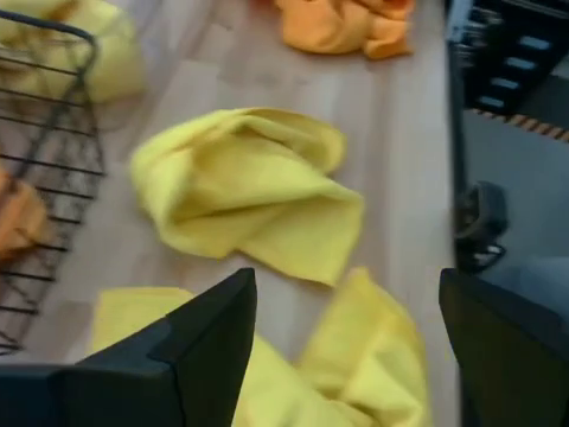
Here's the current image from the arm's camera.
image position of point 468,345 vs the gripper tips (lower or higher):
Lower.
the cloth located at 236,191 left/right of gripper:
Left.
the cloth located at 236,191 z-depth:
12 inches.
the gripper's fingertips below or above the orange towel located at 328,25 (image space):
Below.
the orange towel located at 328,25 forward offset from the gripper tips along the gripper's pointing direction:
16 inches.
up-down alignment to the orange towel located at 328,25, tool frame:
Up: 5 inches.
